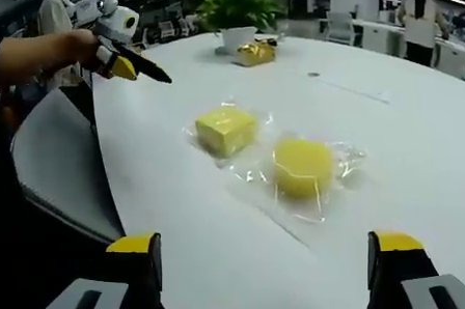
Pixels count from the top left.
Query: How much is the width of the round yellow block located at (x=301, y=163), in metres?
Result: Best guess: 0.069 metres.
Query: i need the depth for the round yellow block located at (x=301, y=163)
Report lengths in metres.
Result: About 0.259 metres.
